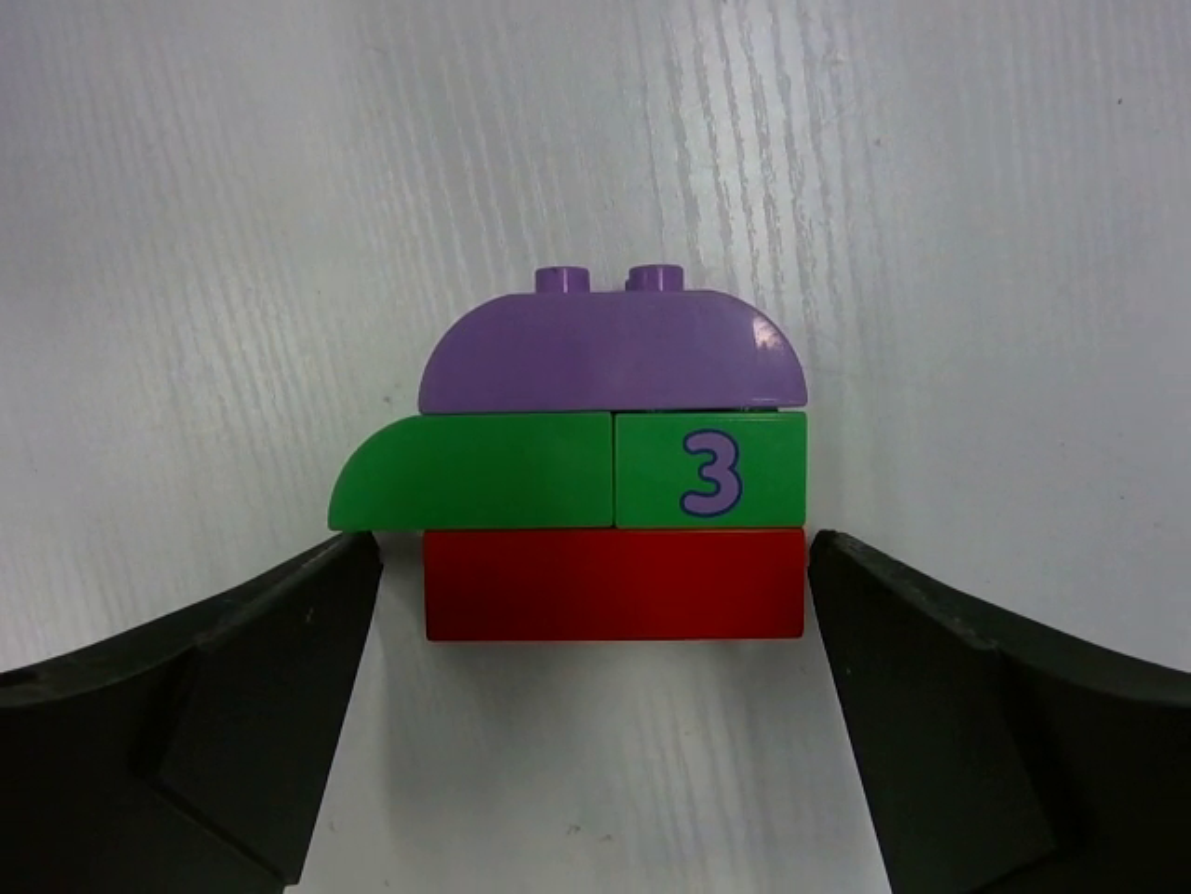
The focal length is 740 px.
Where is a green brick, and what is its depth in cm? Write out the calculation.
Pixel: (667, 488)
Endpoints: (616, 469), (804, 469)
Apparent size = 804 - 616 = 188 px
True size ≈ 3.1 cm
Distance = focal length × true size / apparent size = 740 × 3.1 / 188 = 12.2 cm
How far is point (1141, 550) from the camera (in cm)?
15.1
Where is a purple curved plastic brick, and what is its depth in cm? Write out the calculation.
Pixel: (655, 345)
Endpoints: (440, 341), (781, 335)
Apparent size = √((781 - 440)² + (341 - 335)²) = 341 px
True size ≈ 5.5 cm
Distance = focal length × true size / apparent size = 740 × 5.5 / 341 = 11.9 cm
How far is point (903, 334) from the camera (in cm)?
14.7
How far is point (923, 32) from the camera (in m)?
0.14
